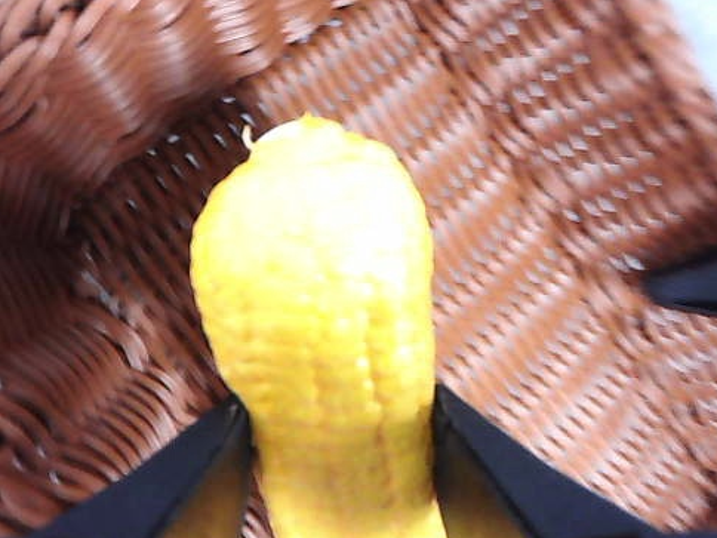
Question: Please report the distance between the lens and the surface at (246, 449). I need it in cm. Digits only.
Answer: 17.0

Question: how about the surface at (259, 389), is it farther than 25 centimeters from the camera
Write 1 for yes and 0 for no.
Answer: 0

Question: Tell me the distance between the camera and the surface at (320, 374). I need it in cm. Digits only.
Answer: 15.7

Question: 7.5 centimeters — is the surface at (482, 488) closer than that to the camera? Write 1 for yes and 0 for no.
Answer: 0

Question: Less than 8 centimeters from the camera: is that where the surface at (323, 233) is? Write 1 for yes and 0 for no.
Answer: 0

